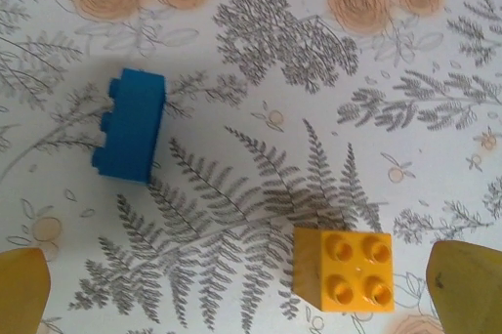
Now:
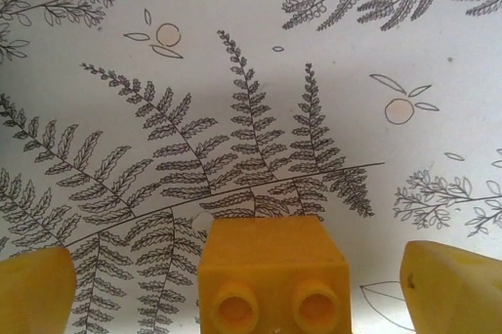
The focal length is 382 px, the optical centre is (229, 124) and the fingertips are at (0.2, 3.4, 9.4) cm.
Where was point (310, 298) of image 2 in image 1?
[380, 248]
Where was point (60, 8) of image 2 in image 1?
[215, 93]
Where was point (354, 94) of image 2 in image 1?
[372, 162]
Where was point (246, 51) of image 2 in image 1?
[317, 132]
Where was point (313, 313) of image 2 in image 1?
[380, 258]
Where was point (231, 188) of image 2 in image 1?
[305, 209]
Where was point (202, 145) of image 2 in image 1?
[290, 182]
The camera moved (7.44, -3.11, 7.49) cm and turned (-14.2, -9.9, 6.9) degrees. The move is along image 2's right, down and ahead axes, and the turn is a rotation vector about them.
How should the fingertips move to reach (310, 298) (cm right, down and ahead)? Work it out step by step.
Same point in image 1: (380, 248)
Lens distortion: small
With the camera's turn undone = (380, 248) rotated by (14.2, 9.9, -6.9) degrees = (463, 132)
Disparity in y = 132 - 298 = -166 px
Pixels from centre = 132 - 124 = 8 px
Depth = (focal length * move down - pixels from centre * move ahead) / disparity = (382 * (-3.11) - 8 * 7.49) / (-166) = (-1188.02 - 59.92) / (-166) = -1247.94 / (-166) = 7.5 cm
Right of the camera = (x - centre x) * depth / focal length = (310 - 229) * 7.5 / 382 = 1.6 cm
Down from the camera = (y - centre y) * depth / focal length = (298 - 124) * 7.5 / 382 = 3.4 cm
From the fingertips = (right, down, depth) - fingertips = (1.6, 3.4, 7.5) - (0.2, 3.4, 9.4) = (1.4, 0.0, -1.9) cm
Would the fingertips close on that exact spot? yes
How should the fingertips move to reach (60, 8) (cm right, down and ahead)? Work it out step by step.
Same point in image 1: (215, 93)
Lens distortion: small
With the camera's turn undone = (215, 93) rotated by (14.2, 9.9, -6.9) degrees = (273, -9)
Disparity in x = 273 - 60 = 213 px
Pixels from centre = 273 - 229 = 44 px
Depth = (focal length * move right - pixels from centre * move ahead) / disparity = (382 * 7.44 - 44 * 7.49) / 213 = (2842.08 - 329.56) / 213 = 2512.52 / 213 = 11.8 cm
Right of the camera = (x - centre x) * depth / focal length = (60 - 229) * 11.8 / 382 = -5.2 cm
Down from the camera = (y - centre y) * depth / focal length = (8 - 124) * 11.8 / 382 = -3.6 cm
From the fingertips = (right, down, depth) - fingertips = (-5.2, -3.6, 11.8) - (0.2, 3.4, 9.4) = (-5.4, -7.0, 2.4) cm
Would the fingertips close on that exact spot? no
